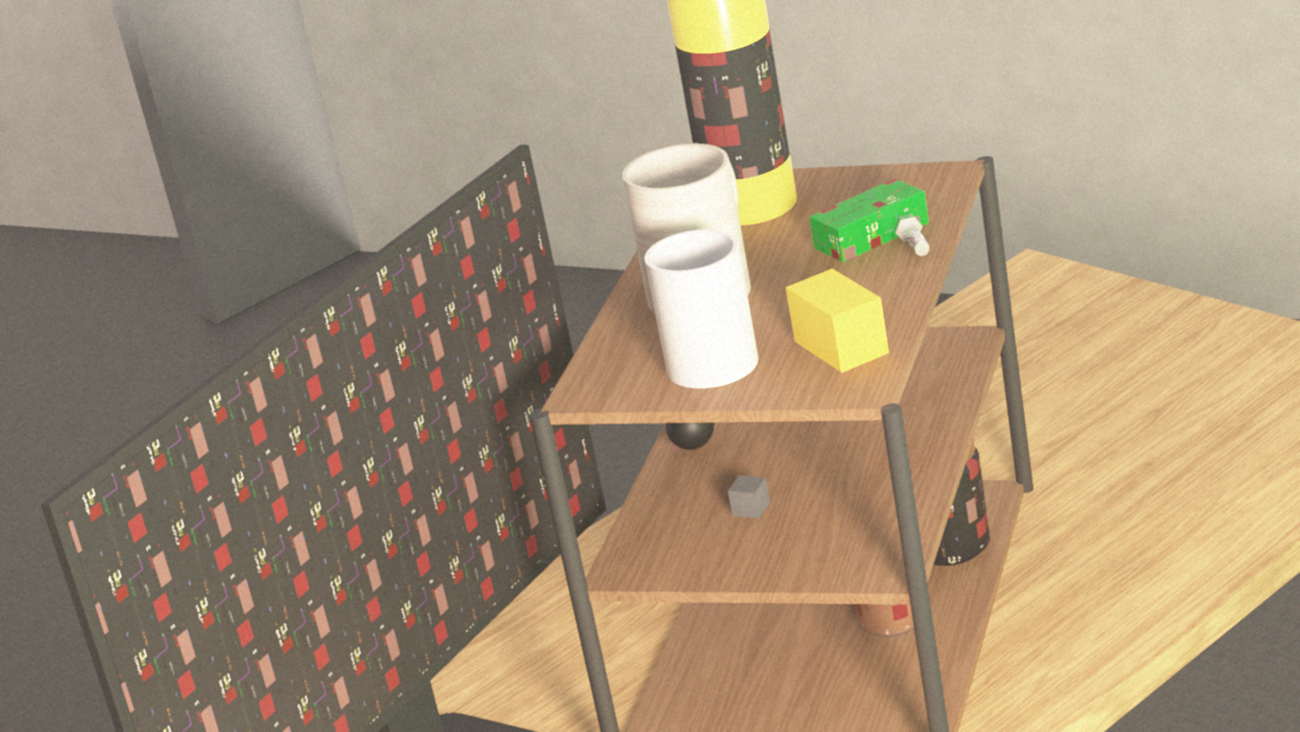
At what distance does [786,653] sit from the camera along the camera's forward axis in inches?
82.35

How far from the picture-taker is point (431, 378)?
6.244 feet

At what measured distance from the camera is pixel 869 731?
1.981 meters

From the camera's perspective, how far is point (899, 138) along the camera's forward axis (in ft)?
13.906

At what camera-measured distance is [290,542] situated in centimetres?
179.1

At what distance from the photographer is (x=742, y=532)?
1971mm

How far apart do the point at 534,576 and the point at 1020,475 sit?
0.467 meters

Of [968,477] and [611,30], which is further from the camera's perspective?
[611,30]

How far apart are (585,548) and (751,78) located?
49.3 centimetres

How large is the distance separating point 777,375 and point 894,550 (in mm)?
167

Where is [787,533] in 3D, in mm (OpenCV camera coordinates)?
(104, 127, 1959)

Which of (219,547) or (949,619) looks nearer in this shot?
(219,547)

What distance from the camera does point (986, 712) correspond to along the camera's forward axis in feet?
6.532

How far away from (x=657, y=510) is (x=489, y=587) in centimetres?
14.4

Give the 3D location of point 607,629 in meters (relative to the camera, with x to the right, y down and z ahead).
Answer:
(-0.036, 0.222, 2.185)

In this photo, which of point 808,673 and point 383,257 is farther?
point 808,673

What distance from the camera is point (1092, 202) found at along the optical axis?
162.59 inches
